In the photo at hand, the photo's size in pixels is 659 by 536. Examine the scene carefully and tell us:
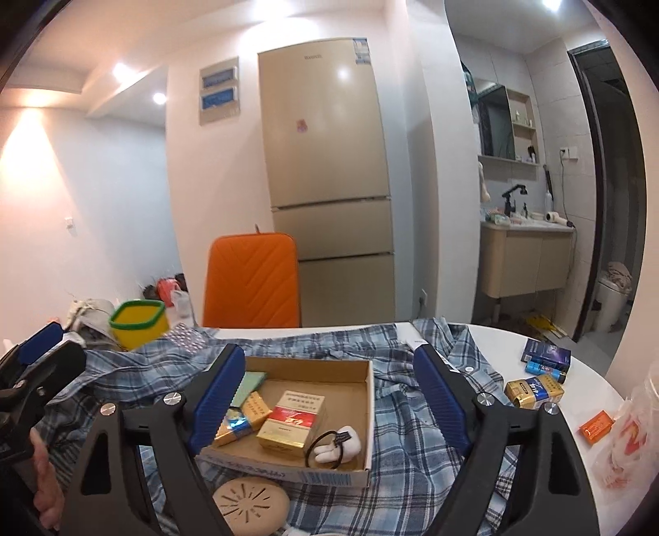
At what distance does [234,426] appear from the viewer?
9.94 inches

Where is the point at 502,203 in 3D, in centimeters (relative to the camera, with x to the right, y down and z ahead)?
(121.8, -52.6, 142.3)

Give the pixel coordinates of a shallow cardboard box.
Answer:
[368,388]

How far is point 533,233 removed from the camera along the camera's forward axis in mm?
1054

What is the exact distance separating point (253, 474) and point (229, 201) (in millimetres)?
1626

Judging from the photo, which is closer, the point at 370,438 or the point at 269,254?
the point at 370,438

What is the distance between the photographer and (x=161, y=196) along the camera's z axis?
266.7 centimetres

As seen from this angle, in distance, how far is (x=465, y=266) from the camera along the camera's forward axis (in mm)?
1168

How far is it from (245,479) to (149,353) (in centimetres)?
33.3

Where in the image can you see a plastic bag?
[630,449]

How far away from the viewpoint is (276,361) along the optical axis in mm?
364

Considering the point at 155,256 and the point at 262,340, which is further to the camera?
the point at 155,256

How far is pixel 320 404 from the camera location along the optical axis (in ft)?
0.940

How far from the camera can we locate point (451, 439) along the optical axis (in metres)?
0.064

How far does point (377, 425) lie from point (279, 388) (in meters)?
0.157

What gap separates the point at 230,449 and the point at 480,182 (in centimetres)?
138.3

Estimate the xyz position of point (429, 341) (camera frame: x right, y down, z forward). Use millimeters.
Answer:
(178, 112, 417)

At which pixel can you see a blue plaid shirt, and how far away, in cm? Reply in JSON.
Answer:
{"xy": [407, 417], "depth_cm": 26.4}

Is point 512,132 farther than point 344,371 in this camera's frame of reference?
Yes

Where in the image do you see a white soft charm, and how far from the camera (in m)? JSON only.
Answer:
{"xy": [339, 447], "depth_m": 0.211}

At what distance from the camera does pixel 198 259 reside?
5.510ft
